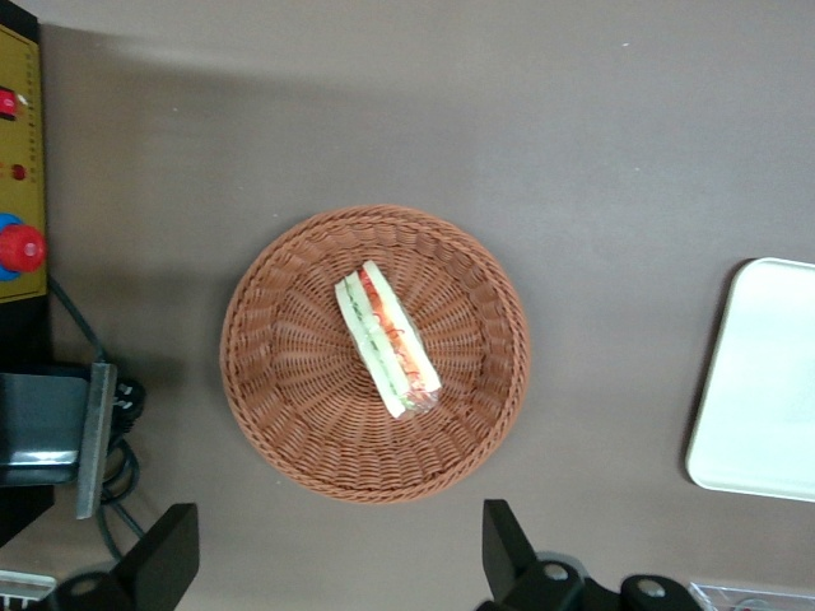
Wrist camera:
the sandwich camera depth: 16.6 inches.
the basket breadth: 11.5 inches.
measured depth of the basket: 20.4 inches.
